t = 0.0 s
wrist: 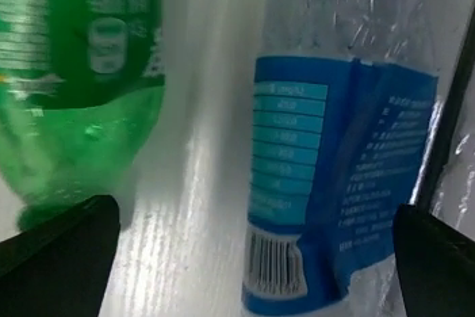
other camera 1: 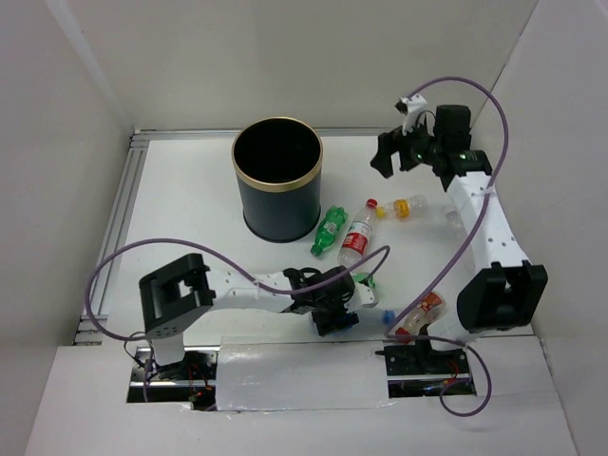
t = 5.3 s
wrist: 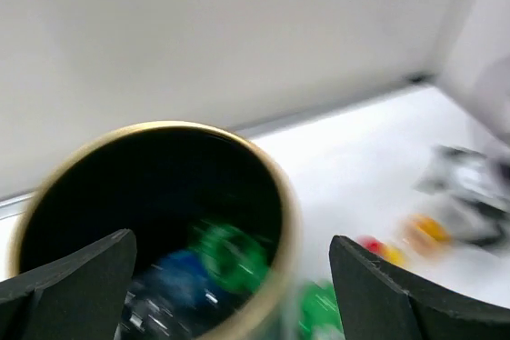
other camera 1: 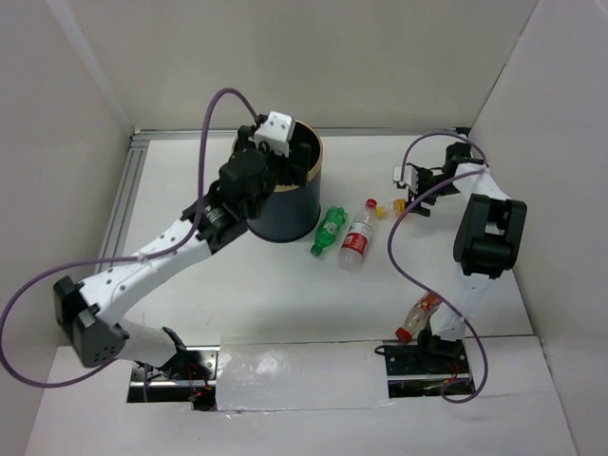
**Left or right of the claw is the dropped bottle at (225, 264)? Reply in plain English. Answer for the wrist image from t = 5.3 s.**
Compared with the jaws, the dropped bottle at (225, 264) is off to the left.

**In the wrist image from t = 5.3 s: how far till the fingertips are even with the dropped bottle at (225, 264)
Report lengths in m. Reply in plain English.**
The fingertips would come level with the dropped bottle at (225, 264) after a forward move of 0.110 m.

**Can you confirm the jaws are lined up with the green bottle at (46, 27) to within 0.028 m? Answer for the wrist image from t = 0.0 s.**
no

